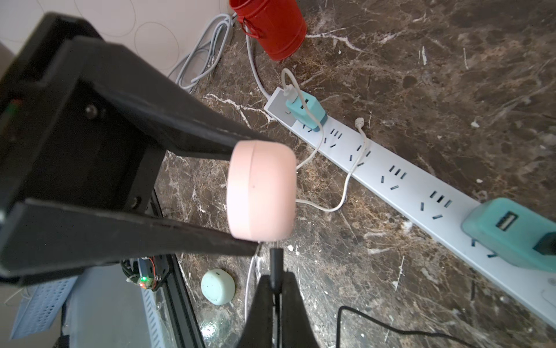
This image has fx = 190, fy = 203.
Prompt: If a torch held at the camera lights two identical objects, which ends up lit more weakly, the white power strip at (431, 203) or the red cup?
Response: The red cup

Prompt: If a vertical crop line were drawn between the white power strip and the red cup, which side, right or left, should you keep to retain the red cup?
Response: Left

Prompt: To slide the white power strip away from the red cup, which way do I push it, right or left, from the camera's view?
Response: Right

